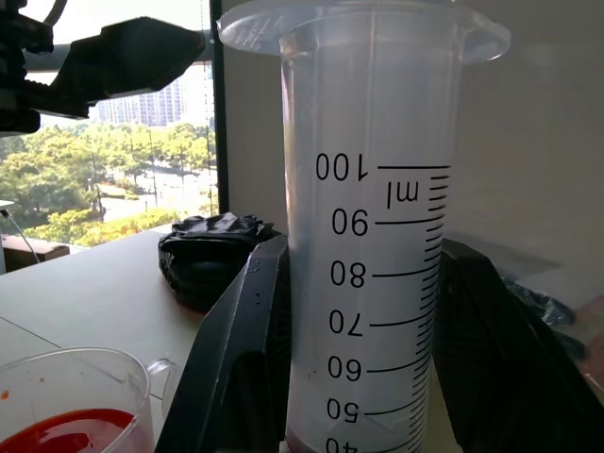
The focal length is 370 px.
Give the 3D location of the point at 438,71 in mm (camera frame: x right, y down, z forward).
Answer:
(25, -27, 65)

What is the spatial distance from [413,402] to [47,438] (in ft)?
0.747

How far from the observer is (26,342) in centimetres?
41.8

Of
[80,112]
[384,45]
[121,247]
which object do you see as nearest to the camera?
[384,45]

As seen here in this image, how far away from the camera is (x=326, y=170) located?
0.215 feet

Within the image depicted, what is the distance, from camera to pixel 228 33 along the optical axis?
2.93 inches

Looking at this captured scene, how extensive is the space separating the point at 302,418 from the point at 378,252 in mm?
43

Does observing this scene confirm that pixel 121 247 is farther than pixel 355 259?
Yes

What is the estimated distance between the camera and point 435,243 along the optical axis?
0.235 ft

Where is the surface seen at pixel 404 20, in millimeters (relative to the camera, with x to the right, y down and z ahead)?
(18, -35, 63)

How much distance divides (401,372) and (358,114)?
51 mm

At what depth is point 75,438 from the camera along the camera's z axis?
21.3cm

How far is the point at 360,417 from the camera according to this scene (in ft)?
0.256

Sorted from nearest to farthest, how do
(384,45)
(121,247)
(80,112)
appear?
(384,45) → (80,112) → (121,247)

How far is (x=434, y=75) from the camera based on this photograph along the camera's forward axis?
65 mm

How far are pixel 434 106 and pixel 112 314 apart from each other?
1.644ft

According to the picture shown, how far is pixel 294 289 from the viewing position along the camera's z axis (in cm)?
7.7

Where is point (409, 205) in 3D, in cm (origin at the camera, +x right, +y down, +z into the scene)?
(2.0, -0.4, 6.8)

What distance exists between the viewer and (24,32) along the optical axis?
16.2 cm

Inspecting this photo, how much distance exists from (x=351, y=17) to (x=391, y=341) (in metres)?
0.059

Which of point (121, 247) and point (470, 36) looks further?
point (121, 247)

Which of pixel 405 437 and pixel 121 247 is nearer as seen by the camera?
pixel 405 437
